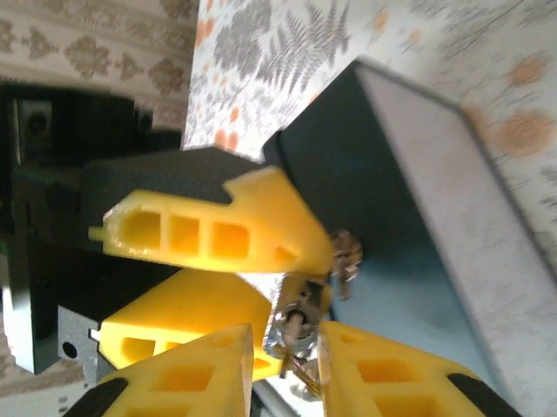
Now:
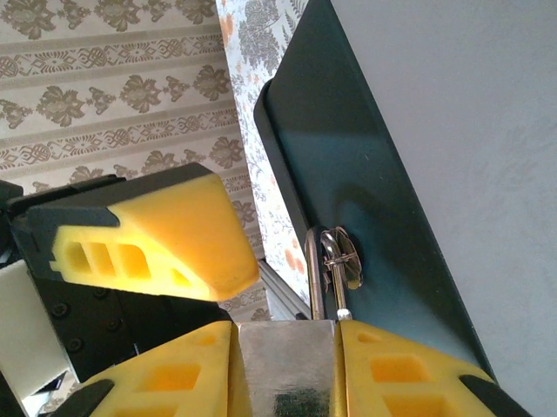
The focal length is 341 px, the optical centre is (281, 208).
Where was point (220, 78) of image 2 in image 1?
[177, 77]
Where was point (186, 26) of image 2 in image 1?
[160, 16]
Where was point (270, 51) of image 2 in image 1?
[249, 58]
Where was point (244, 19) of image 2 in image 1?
[228, 25]
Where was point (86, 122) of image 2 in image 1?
[13, 61]
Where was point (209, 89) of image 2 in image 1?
[163, 81]
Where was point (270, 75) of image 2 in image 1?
[241, 80]
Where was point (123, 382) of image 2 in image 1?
on the gripper
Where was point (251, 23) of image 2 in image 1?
[236, 30]
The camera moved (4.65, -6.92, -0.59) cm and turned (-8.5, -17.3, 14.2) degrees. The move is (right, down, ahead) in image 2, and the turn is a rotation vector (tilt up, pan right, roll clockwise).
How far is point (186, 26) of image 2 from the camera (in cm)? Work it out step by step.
Match in image 1: (160, 16)
Lens distortion: small
Without the rotation = (160, 16) rotated by (8.5, 17.3, -14.2) degrees = (212, -13)
Parallax in y = -13 − 26 = -39 px
Pixels from centre = -13 − 208 = -221 px
Depth = (focal length × move down − pixels from centre × move ahead) / parallax = (341 × (-6.92) − (-221) × (-0.59)) / (-39) = (-2359.72 − 130.39) / (-39) = -2490.11 / (-39) = 63.8 cm
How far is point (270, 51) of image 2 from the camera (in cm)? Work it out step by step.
Match in image 1: (249, 58)
Lens distortion: small
Without the rotation = (249, 58) rotated by (8.5, 17.3, -14.2) degrees = (308, -6)
Parallax in y = -6 − 51 = -57 px
Pixels from centre = -6 − 208 = -214 px
Depth = (focal length × move down − pixels from centre × move ahead) / parallax = (341 × (-6.92) − (-214) × (-0.59)) / (-57) = (-2359.72 − 126.26) / (-57) = -2485.98 / (-57) = 43.6 cm
